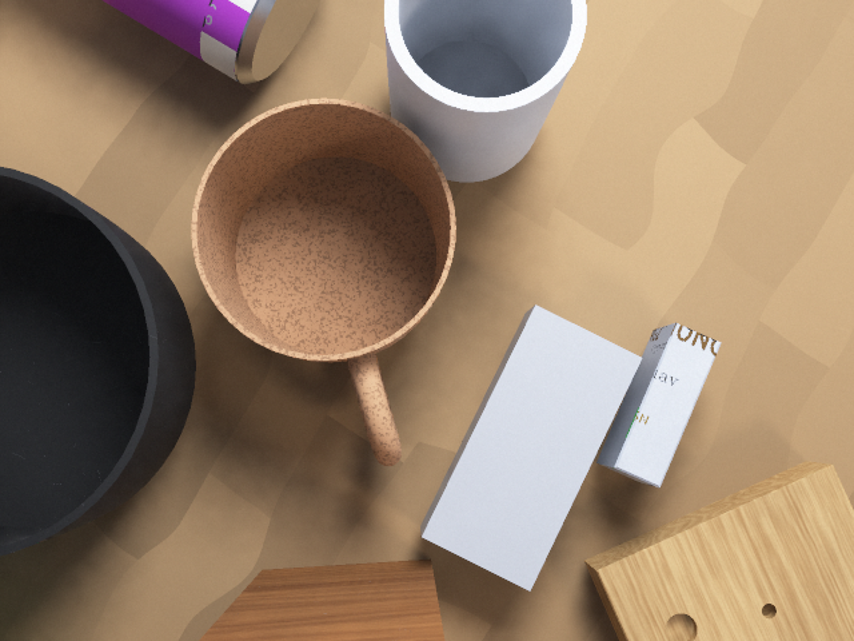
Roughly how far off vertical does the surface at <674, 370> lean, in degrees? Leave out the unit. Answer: 90
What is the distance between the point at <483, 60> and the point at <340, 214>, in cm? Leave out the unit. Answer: 8.7
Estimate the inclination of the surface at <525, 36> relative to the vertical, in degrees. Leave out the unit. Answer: 0
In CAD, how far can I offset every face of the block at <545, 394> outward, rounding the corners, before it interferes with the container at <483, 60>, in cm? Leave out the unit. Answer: 5.6
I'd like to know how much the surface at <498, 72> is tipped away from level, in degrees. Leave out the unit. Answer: 0
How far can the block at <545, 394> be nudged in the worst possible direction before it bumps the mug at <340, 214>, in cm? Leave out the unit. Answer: 2.0
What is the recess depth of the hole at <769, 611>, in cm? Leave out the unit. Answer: 0.6
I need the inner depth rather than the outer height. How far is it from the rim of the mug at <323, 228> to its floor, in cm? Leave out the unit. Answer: 6.8
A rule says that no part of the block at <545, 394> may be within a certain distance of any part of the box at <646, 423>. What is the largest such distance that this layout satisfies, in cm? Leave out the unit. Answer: 0.6
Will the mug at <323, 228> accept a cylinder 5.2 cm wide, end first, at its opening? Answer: Yes.
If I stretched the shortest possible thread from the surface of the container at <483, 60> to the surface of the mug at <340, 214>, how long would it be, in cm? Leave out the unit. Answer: 0.5
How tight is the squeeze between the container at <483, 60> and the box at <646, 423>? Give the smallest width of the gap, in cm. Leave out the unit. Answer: 8.7
